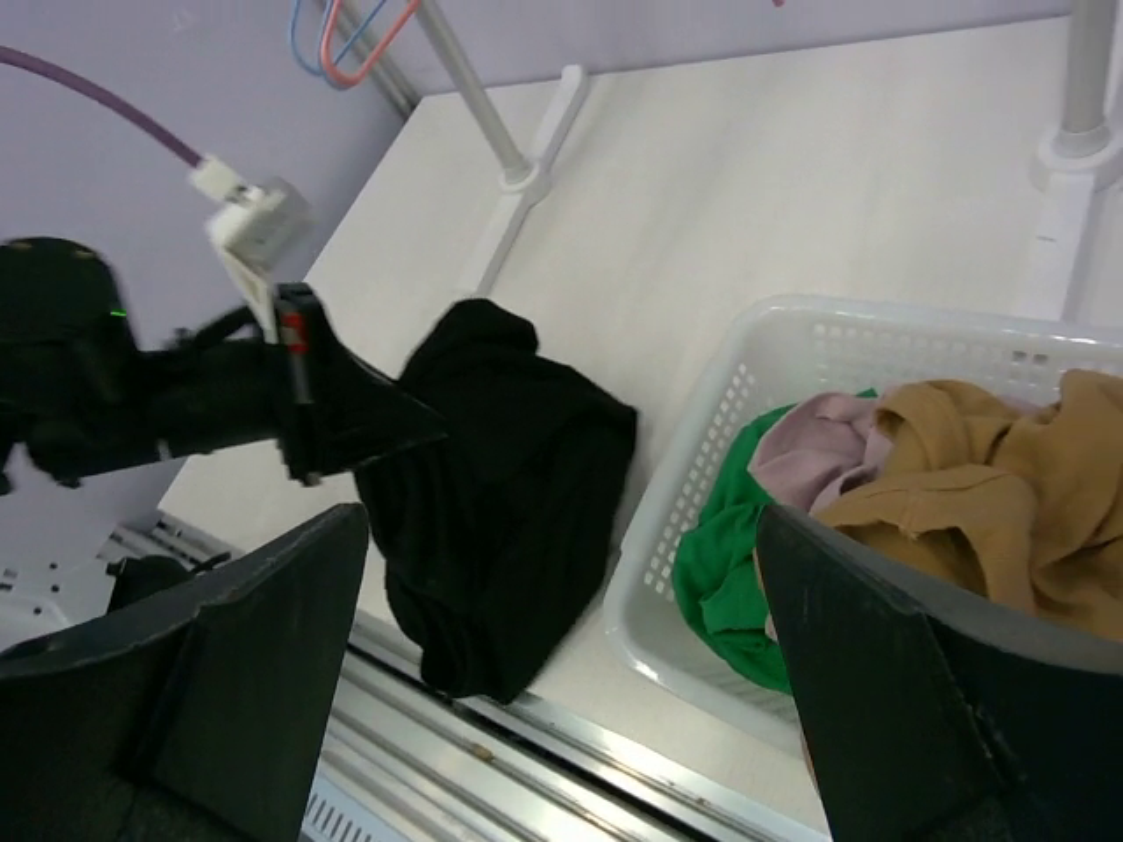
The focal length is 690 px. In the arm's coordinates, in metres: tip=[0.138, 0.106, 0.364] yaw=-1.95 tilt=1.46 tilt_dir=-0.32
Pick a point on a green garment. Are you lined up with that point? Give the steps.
Green garment: at (720, 597)
Spot straight below the gripper: (814, 743)
Offset right in the image ~ -0.027 m
Offset up in the image ~ 0.067 m
Image right, in the arm's axes = (cos(yaw), sin(yaw)) = (cos(-1.95), sin(-1.95)) = (-0.370, -0.929)
Image up, in the arm's axes = (-sin(yaw), cos(yaw)) = (0.929, -0.370)
Move = offset right * image right + offset up * image up = -0.027 * (-0.370, -0.929) + 0.067 * (0.929, -0.370) = (0.072, 0.000) m
Goal = tip + move = (0.138, 0.106) + (0.072, 0.000) = (0.210, 0.106) m
Distance to move = sqrt(0.072**2 + 0.000**2) = 0.072 m
Lined up (within 0.02 m)? 0.072 >= 0.02, so no
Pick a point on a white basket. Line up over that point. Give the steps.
White basket: at (793, 349)
Spot straight below the gripper: (814, 743)
Offset right in the image ~ 0.042 m (measured parallel to the ground, though from here the point appears left of the landing spot)
Offset up in the image ~ 0.231 m
Image right, in the arm's axes = (cos(yaw), sin(yaw)) = (cos(-1.95), sin(-1.95)) = (-0.370, -0.929)
Image up, in the arm's axes = (-sin(yaw), cos(yaw)) = (0.929, -0.370)
Move = offset right * image right + offset up * image up = 0.042 * (-0.370, -0.929) + 0.231 * (0.929, -0.370) = (0.199, -0.124) m
Goal = tip + move = (0.138, 0.106) + (0.199, -0.124) = (0.337, -0.018) m
Distance to move = sqrt(0.199**2 + (-0.124)**2) = 0.234 m
Lined up before the move (within 0.02 m)? 0.234 >= 0.02, so no
